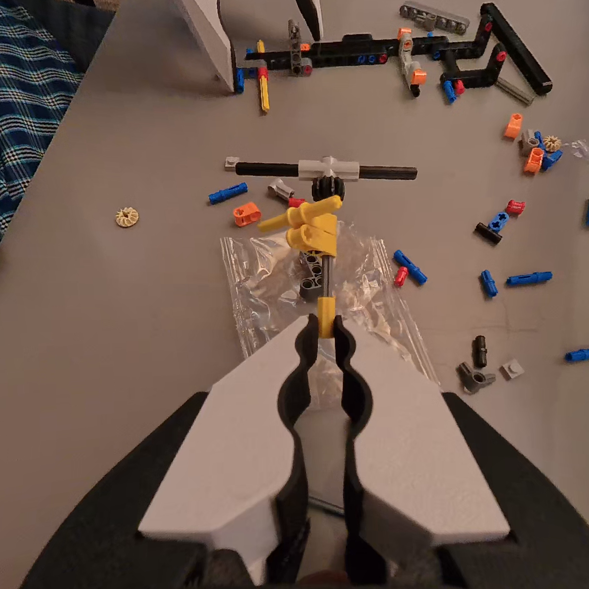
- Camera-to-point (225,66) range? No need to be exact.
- Roughly 0.28 m
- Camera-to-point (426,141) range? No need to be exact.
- Roughly 0.27 m
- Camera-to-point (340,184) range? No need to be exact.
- Roughly 0.16 m
